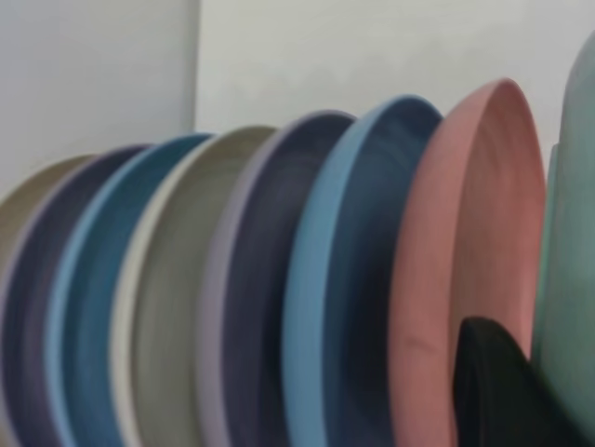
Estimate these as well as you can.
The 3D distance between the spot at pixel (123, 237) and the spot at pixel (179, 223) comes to 2.7 centimetres.
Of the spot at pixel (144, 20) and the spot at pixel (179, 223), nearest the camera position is the spot at pixel (179, 223).
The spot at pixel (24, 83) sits 34.3 centimetres from the camera.
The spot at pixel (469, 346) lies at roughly 11.3 centimetres from the camera.
